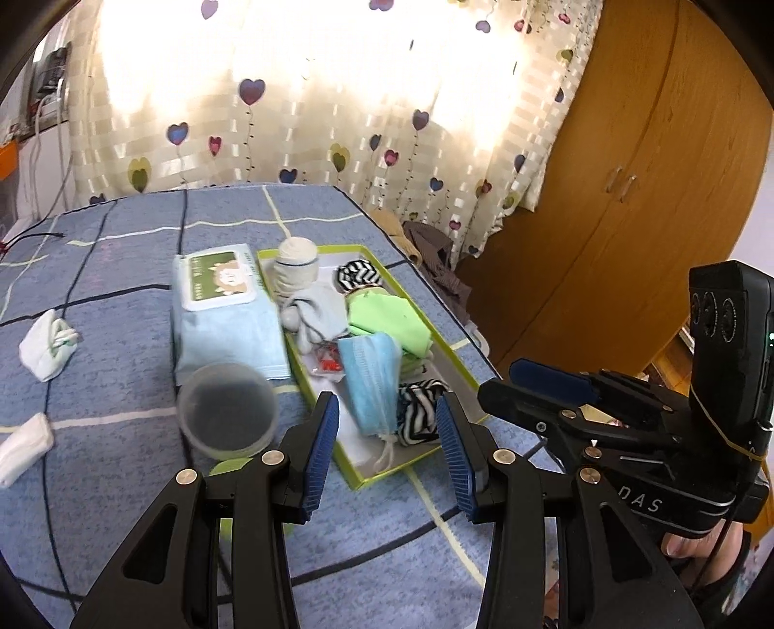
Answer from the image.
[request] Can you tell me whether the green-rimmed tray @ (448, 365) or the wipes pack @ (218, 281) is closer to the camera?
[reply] wipes pack
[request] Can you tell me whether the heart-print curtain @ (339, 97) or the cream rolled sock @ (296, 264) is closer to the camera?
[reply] cream rolled sock
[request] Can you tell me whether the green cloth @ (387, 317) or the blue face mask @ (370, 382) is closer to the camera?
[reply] blue face mask
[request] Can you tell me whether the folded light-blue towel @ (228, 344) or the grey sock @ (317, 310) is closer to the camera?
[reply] folded light-blue towel
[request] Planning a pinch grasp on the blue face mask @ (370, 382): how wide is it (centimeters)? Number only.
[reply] 4.5
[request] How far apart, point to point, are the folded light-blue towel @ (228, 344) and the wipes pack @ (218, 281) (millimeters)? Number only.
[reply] 58
